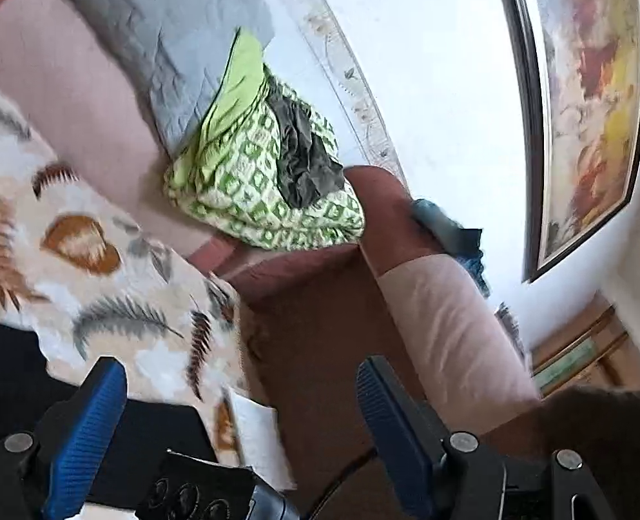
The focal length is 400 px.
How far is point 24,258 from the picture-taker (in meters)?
0.36

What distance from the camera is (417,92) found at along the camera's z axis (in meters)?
1.09

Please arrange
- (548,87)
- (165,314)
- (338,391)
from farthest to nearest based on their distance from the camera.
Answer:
(548,87), (338,391), (165,314)

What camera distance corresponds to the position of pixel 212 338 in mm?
736

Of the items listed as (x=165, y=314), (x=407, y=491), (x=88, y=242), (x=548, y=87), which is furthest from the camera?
(x=548, y=87)

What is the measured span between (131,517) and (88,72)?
0.64 m

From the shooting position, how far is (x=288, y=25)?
2.711 ft

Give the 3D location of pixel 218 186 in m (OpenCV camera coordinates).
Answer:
(-0.171, -0.127, 0.656)

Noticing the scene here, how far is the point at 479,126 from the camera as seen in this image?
4.157ft

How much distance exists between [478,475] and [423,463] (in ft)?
0.04

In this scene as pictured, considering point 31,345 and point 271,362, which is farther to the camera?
point 271,362

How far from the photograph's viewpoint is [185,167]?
0.65 m

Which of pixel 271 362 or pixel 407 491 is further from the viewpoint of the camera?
pixel 271 362

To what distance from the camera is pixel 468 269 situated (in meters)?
0.95

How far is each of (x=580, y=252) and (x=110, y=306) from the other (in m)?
2.80

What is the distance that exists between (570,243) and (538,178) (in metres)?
0.79

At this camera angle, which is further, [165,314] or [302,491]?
[302,491]

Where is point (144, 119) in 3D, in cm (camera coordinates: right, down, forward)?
(-29.6, -24.8, 60.9)

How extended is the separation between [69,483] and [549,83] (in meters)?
1.65

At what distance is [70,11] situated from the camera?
1.457 feet

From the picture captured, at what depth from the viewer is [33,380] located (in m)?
0.29

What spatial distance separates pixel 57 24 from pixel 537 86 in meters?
1.46

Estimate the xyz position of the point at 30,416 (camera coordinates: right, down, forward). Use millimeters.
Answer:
(-256, 148, 270)
